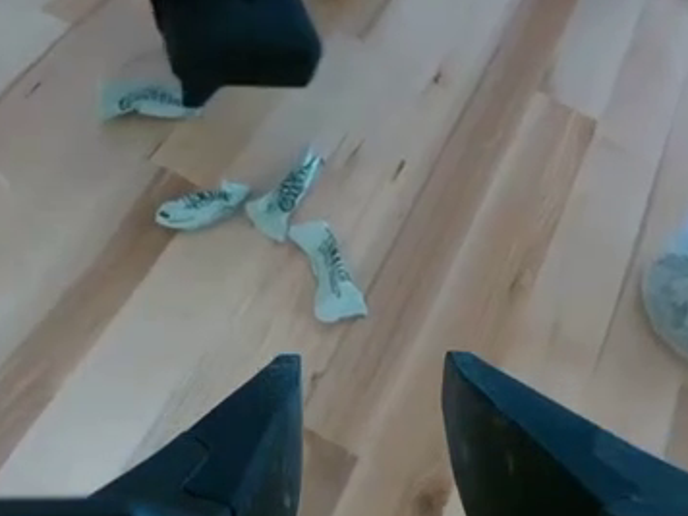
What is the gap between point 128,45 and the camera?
370mm

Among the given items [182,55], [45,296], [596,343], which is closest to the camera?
[182,55]

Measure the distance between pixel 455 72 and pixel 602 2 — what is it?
0.479 feet

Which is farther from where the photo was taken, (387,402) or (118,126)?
(118,126)

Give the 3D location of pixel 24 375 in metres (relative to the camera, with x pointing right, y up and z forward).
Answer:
(-0.143, -0.053, 0.272)

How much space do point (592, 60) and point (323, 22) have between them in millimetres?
183

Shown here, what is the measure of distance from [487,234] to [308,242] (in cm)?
10.2

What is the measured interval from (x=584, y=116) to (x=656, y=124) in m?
0.049

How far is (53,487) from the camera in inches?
9.98

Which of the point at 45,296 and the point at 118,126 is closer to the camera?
the point at 45,296

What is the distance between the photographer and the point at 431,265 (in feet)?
1.095

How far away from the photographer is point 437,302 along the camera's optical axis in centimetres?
32.4

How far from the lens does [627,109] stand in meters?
0.414

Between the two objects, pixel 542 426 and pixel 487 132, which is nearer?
pixel 542 426

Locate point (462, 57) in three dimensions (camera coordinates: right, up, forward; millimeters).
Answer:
(77, 130, 411)

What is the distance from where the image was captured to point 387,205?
347 millimetres

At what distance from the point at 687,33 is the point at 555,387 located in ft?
1.000

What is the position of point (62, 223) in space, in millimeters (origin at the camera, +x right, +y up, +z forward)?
(-141, 17, 309)

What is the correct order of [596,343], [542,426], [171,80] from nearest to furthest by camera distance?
[542,426] → [596,343] → [171,80]

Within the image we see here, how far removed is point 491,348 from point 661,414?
0.299ft

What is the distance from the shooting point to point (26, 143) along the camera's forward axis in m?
0.327

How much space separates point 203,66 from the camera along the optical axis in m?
0.240

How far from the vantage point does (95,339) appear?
0.285 metres
